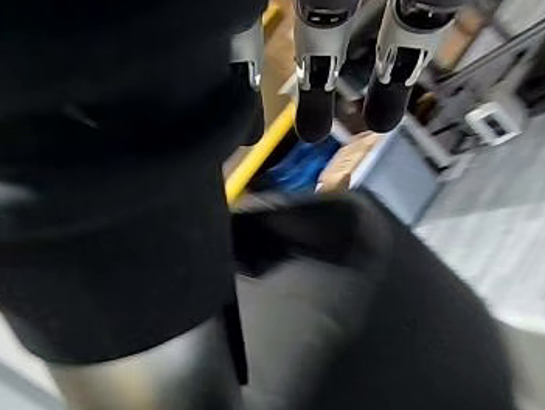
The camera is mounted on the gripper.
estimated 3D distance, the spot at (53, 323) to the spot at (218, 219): 1.0 inches.
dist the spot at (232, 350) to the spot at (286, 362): 1.9 inches.
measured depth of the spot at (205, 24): 2.1 inches.
